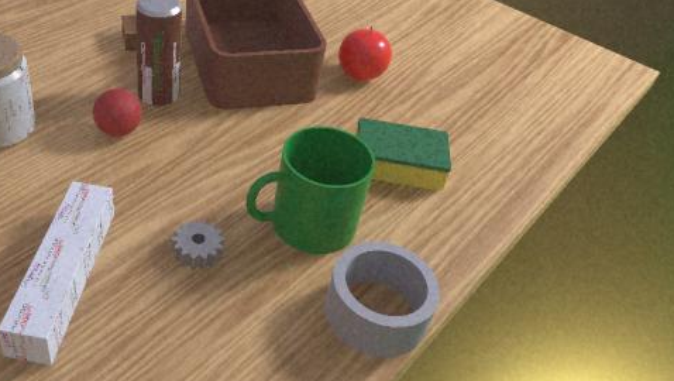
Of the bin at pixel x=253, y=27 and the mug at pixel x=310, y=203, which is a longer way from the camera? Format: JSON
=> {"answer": "bin"}
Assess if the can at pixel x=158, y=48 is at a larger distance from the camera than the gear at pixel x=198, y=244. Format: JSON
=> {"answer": true}
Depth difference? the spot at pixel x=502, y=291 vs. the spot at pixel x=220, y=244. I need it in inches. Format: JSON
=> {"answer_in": 35.8}
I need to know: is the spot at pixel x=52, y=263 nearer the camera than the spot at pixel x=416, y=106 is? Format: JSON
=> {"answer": true}
